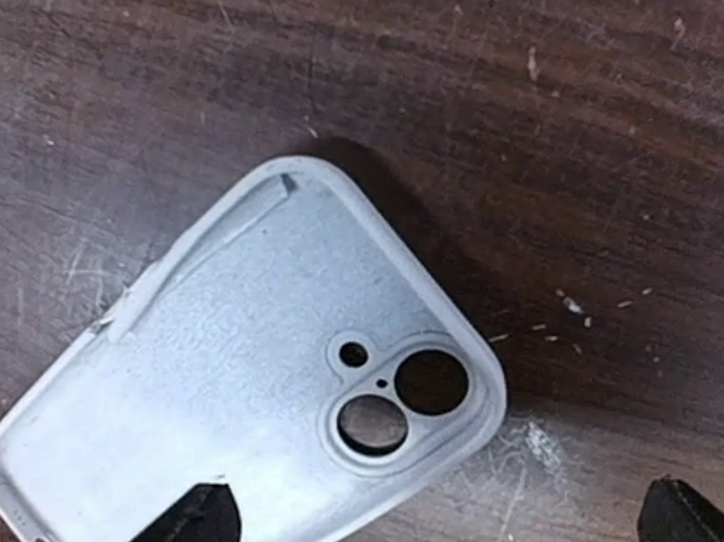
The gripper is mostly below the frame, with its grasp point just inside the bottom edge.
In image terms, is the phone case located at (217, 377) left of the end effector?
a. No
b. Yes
b
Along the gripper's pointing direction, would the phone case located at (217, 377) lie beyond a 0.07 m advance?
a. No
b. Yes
a
